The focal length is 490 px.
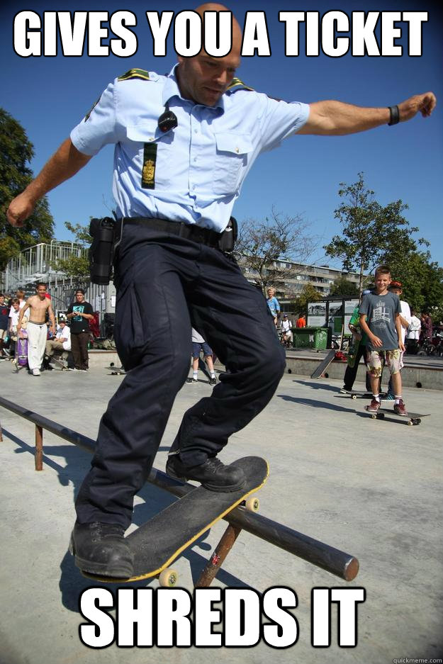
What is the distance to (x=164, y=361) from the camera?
1.83 meters

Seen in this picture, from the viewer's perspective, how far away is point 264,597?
6.16ft

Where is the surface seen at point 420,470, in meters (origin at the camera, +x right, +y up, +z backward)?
(1.69, -1.17, -4.17)

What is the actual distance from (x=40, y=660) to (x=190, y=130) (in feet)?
6.66

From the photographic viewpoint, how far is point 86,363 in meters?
13.0

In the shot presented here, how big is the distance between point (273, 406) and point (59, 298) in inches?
844

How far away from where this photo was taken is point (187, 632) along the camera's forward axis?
179cm

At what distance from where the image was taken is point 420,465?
14.2 feet

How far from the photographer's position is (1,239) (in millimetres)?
28250

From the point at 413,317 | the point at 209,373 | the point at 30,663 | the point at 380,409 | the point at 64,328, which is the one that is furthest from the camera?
the point at 413,317

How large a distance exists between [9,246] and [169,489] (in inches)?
1161

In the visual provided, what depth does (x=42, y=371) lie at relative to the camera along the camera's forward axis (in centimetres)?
1239

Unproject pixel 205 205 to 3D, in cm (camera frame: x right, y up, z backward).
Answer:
(-7, 54, -209)

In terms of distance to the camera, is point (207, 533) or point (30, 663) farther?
point (207, 533)

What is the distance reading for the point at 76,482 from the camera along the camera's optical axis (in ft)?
11.7

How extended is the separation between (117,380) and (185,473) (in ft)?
28.5

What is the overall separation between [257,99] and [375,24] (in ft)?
6.42

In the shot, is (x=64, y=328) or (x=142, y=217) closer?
(x=142, y=217)

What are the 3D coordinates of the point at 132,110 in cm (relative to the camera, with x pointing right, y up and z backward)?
(-36, 91, -201)

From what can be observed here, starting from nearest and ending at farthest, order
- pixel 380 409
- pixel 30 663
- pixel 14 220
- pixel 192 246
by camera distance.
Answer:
pixel 30 663
pixel 192 246
pixel 14 220
pixel 380 409

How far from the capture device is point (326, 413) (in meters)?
7.14

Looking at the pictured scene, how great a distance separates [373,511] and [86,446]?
184 centimetres
